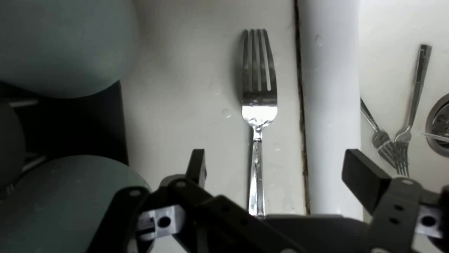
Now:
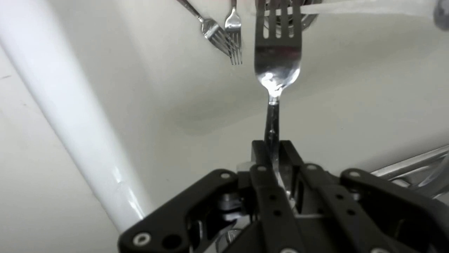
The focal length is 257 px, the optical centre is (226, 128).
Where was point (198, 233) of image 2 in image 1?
on the gripper
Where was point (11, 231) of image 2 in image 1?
out of view
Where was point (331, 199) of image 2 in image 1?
on the gripper
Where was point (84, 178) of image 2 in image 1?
out of view
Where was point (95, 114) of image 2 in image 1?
hidden
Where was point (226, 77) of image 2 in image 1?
hidden
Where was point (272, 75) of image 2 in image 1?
out of view
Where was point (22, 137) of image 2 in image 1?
hidden
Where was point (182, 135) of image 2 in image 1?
hidden
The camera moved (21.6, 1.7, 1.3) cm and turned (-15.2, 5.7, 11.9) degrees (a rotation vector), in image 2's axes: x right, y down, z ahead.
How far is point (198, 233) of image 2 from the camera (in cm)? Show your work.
Same point in image 1: it moves with the camera, so can't triangulate
Depth ≈ 10.0 cm
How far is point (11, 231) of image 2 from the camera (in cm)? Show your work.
Same point in image 1: out of view, so can't triangulate
Depth ≈ 26.2 cm
